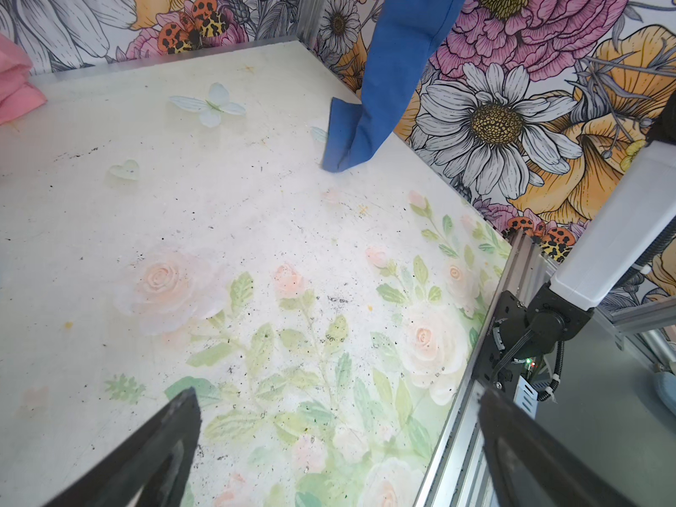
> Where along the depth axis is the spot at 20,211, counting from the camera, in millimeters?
321 millimeters
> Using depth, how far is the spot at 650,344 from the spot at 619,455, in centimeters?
34 centimeters
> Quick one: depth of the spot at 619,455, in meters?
0.48 meters
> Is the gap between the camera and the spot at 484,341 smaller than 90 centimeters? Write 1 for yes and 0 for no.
1
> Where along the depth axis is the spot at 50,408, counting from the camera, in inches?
10 inches
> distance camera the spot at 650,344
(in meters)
0.67 meters
